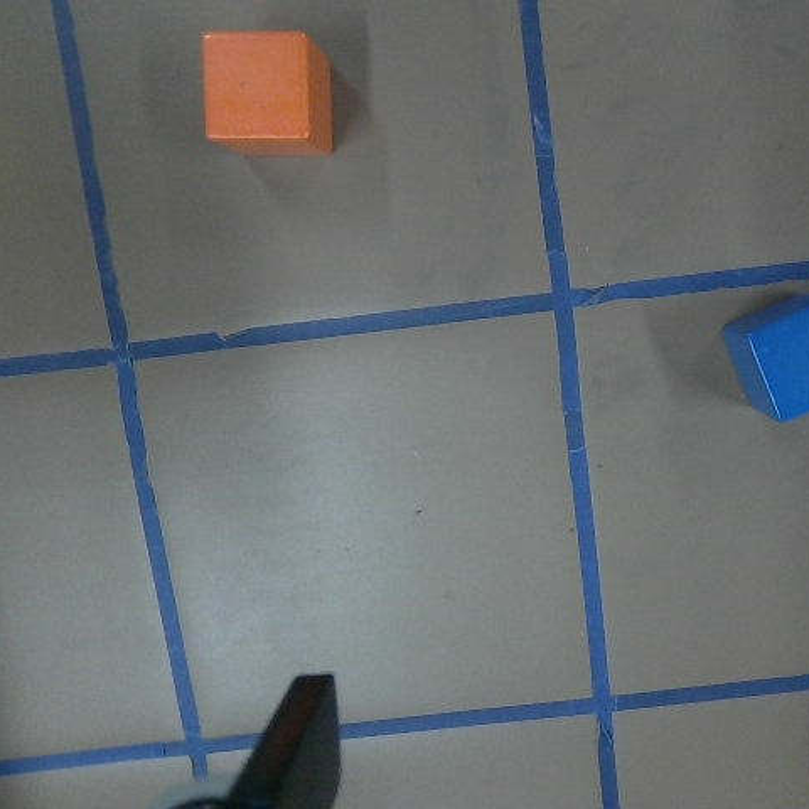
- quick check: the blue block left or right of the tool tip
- right
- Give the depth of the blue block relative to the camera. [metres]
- 0.382 m
